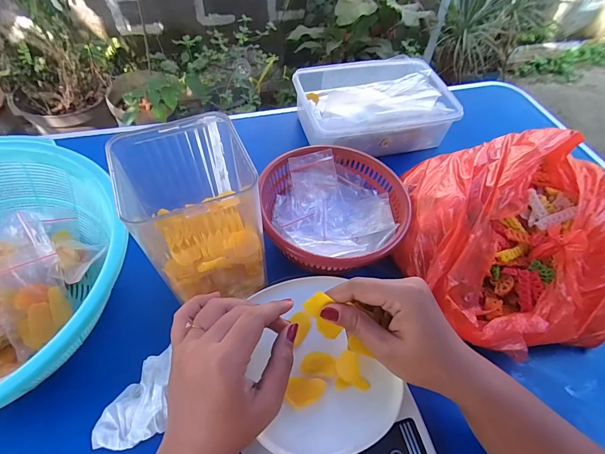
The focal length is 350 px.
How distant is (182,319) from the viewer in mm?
289

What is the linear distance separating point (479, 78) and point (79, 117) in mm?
1568

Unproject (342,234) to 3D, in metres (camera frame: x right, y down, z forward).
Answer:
(0.049, 0.009, 0.427)

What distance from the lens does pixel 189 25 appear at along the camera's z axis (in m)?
1.722

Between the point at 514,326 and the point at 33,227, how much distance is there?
47.2 centimetres

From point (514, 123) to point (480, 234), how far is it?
437 mm

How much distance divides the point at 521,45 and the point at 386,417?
2.395 m

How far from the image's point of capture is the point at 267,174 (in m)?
0.424

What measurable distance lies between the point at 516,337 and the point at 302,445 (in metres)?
0.211

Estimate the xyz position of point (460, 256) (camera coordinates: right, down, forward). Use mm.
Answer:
(164, 31, 368)

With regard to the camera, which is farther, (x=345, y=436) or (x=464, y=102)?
(x=464, y=102)

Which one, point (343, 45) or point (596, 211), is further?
point (343, 45)

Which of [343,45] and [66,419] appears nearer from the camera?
[66,419]

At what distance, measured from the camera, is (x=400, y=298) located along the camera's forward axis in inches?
10.56

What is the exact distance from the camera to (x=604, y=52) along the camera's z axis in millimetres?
2030

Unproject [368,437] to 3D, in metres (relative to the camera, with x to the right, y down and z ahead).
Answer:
(0.054, 0.172, 0.288)

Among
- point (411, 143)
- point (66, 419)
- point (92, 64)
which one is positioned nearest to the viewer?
point (66, 419)

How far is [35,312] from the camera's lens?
330 mm

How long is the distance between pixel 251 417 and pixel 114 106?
4.443 feet

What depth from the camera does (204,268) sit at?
31.8 cm

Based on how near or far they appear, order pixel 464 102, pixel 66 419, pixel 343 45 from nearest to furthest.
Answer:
1. pixel 66 419
2. pixel 464 102
3. pixel 343 45

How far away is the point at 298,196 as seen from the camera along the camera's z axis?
1.487ft

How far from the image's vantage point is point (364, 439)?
287 mm
